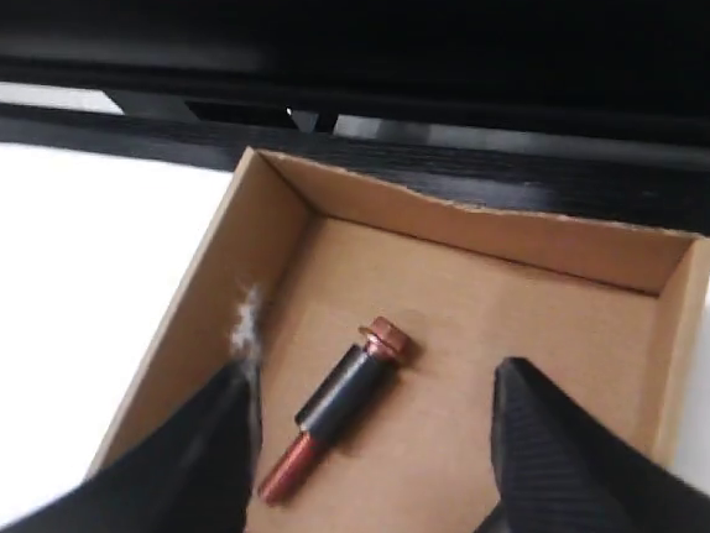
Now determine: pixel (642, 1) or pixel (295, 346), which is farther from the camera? Pixel (295, 346) sits farther back.
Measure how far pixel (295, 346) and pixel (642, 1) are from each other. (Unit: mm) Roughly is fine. They're about 171 millimeters apart.
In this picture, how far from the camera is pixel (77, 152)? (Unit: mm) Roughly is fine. 323 millimeters or so.
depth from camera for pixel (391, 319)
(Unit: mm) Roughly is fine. 231 millimeters or so.
